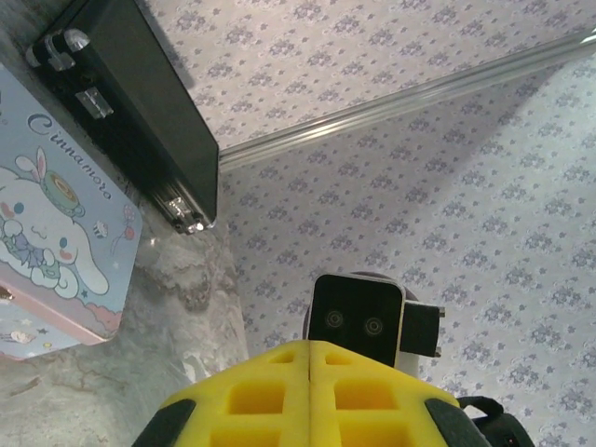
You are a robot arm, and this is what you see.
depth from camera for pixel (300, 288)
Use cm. 81.9 cm
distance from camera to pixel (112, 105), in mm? 389 mm
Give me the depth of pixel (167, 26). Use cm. 61.2 cm
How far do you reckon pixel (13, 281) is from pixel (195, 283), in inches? 14.9 in
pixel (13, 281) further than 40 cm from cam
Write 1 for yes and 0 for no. 0
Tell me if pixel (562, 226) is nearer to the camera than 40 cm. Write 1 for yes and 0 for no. 0
